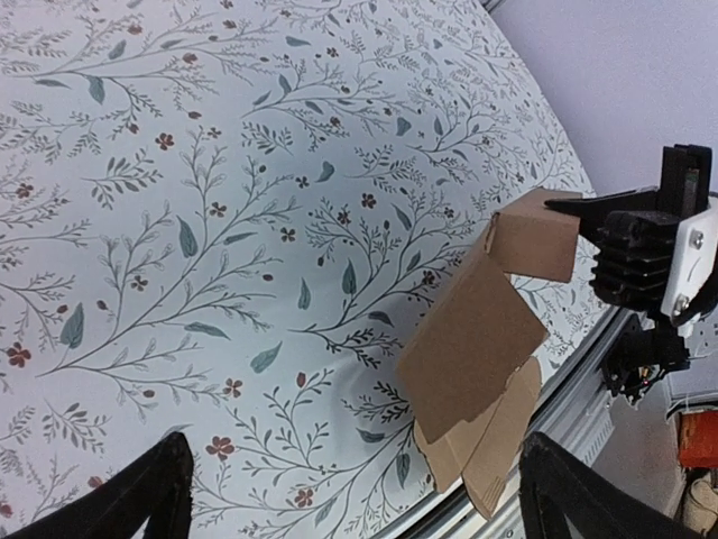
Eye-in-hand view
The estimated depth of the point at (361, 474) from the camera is 286 millimetres.
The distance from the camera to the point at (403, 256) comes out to 370 millimetres.
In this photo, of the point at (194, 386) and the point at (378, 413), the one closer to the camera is the point at (194, 386).
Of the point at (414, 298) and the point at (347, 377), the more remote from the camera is the point at (414, 298).
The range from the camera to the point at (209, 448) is 240 millimetres.
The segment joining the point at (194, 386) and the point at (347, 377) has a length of 123 millimetres.
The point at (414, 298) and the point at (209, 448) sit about 226 millimetres from each other.
